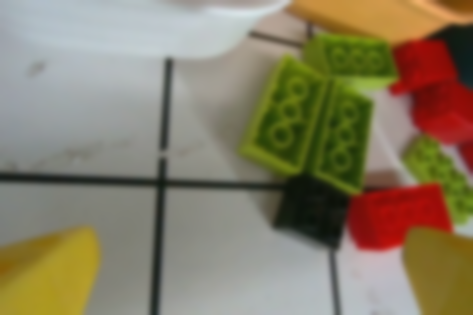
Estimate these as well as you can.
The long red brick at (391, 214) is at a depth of 180 mm.
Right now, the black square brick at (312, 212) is 71 mm from the gripper tips.
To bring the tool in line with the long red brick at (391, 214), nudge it right.
